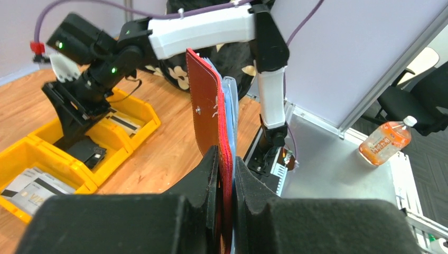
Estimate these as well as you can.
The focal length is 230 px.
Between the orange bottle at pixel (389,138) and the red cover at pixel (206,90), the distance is 80.5cm.
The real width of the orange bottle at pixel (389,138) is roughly 9.6cm.
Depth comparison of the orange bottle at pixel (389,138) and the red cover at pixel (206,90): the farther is the orange bottle.
